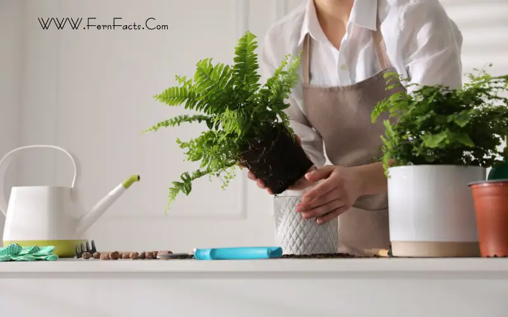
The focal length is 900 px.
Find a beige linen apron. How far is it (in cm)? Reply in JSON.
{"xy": [353, 142], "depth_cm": 180.8}
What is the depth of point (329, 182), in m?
1.239
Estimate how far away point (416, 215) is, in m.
1.043
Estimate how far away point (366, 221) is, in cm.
181.7
